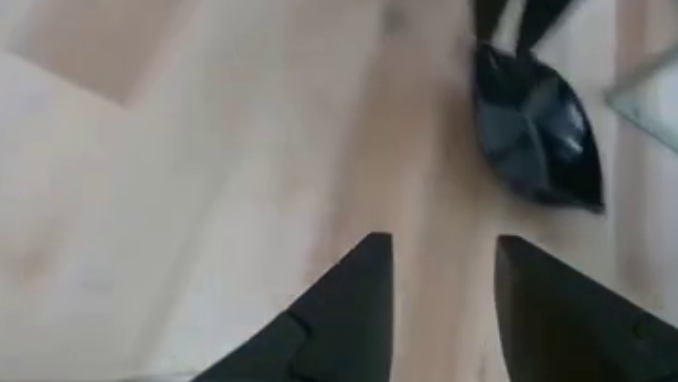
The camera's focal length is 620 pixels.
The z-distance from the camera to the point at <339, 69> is 30.4 centimeters.
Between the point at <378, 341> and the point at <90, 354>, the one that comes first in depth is the point at <378, 341>.
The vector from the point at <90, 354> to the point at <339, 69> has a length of 16.7 centimeters.
